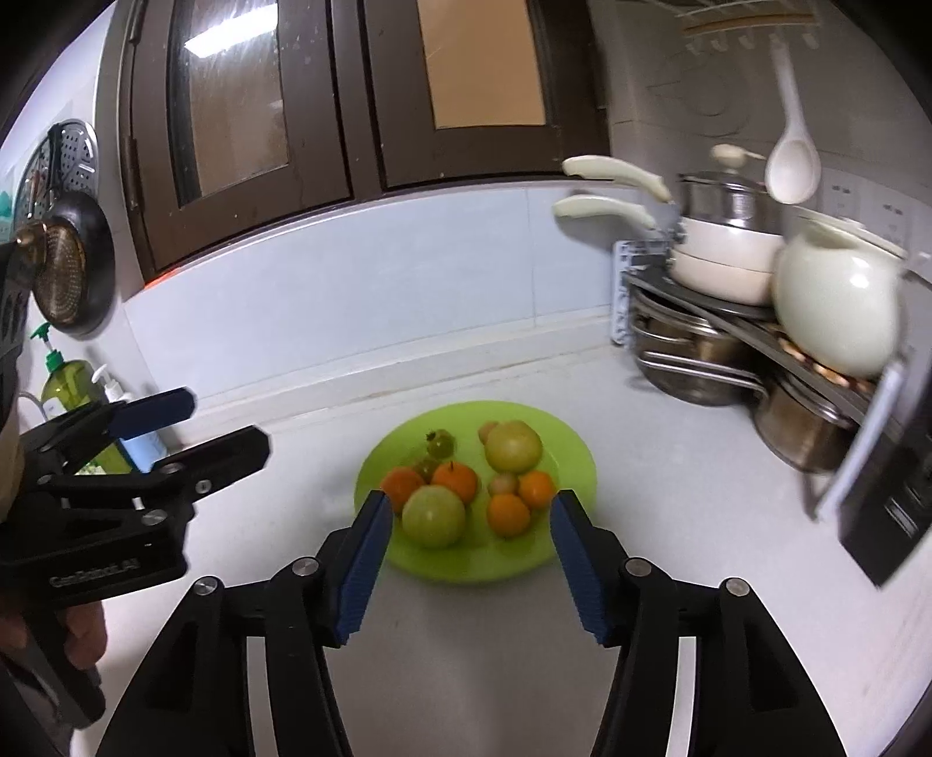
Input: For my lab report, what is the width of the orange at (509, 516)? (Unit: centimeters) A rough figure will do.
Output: 3 centimeters.
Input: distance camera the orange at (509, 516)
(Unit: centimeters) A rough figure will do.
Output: 26 centimeters.
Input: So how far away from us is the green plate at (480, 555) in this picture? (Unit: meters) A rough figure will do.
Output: 0.25 meters.
